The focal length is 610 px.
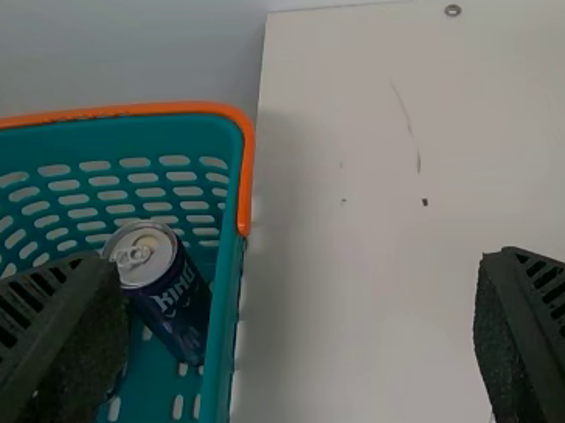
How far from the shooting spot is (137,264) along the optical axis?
0.429 metres

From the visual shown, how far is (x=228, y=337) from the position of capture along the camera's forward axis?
13.88 inches

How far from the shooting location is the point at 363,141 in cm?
46.3

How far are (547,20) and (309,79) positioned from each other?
21.1cm

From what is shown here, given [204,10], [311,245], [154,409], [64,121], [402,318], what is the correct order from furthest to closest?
1. [204,10]
2. [154,409]
3. [64,121]
4. [311,245]
5. [402,318]

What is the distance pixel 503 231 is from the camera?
0.400m

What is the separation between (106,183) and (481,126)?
31.0cm

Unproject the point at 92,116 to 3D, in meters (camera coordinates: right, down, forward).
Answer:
(-0.143, -0.072, 0.473)

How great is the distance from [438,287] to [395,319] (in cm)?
3.6

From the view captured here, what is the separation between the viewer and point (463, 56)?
0.494 meters

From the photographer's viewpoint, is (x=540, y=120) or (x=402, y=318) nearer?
(x=402, y=318)

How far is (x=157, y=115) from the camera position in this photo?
0.459 metres

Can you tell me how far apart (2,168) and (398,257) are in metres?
0.323

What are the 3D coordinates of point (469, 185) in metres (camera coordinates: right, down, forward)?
(0.135, -0.019, 0.425)

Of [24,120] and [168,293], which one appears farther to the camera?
[24,120]

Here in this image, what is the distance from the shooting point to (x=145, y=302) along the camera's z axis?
433 millimetres

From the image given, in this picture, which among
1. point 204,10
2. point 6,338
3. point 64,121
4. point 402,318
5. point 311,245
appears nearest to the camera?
point 6,338

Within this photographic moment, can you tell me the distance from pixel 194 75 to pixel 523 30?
32.5cm

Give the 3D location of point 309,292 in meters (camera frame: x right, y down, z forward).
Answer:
(0.019, 0.053, 0.402)

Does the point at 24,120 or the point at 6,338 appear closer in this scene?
the point at 6,338

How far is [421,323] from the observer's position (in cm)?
37.6

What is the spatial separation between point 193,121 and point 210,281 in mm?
156

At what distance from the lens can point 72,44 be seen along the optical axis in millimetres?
611
